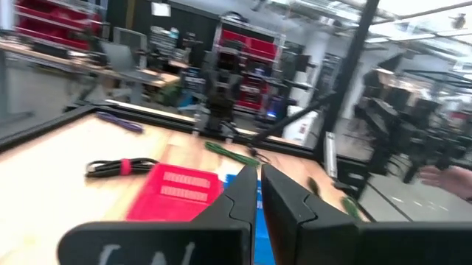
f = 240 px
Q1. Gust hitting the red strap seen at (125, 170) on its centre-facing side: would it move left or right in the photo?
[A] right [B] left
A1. B

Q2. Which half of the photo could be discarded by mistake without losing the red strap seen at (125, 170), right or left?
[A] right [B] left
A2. A

